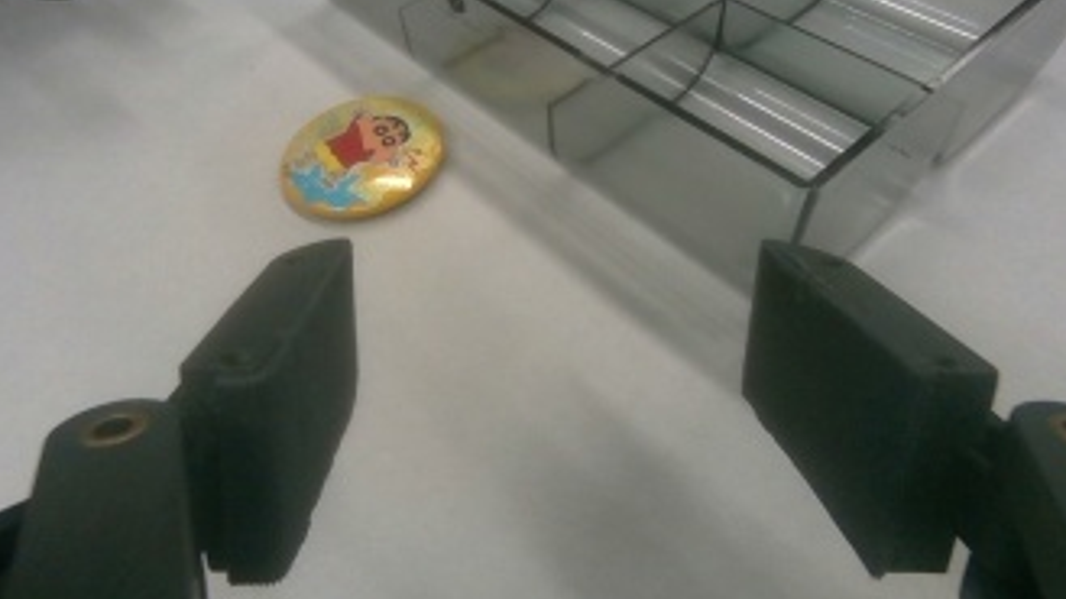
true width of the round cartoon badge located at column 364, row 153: 1.7in
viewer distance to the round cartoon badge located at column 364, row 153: 7.1in
